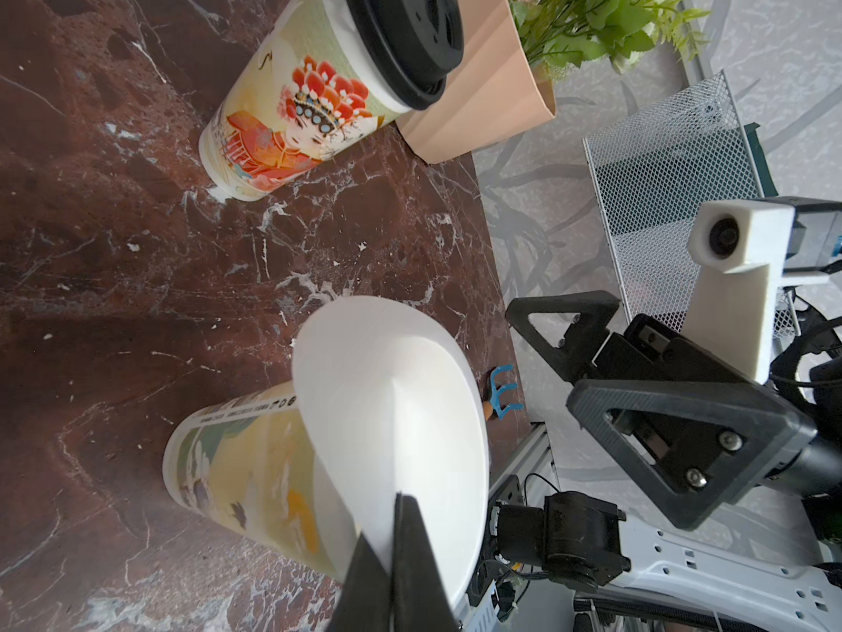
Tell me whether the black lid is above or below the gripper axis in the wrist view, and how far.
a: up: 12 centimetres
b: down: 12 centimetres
a
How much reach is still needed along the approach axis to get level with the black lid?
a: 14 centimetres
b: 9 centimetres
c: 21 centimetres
a
